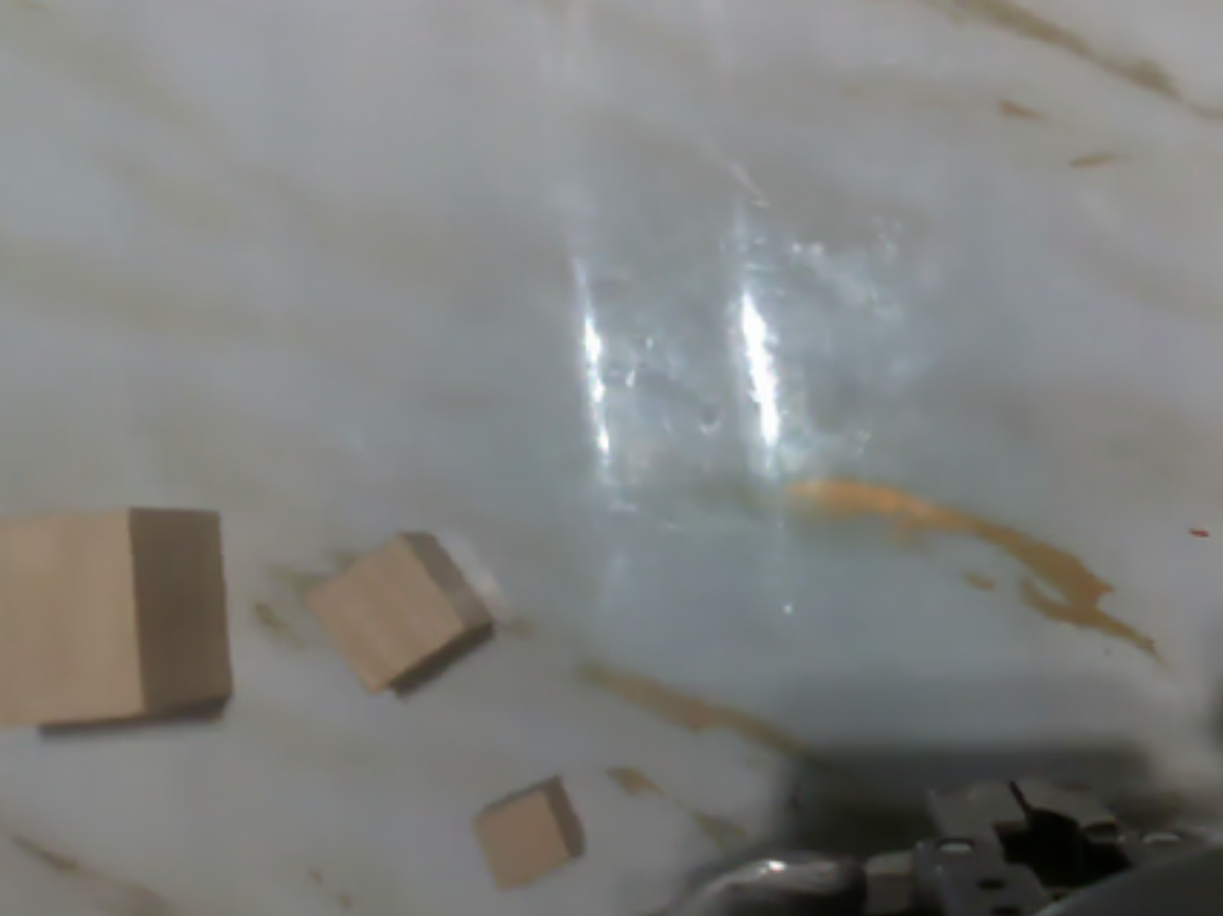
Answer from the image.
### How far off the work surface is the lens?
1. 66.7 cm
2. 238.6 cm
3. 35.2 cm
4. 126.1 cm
3

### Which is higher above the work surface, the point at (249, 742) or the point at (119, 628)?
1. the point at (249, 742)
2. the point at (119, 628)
2

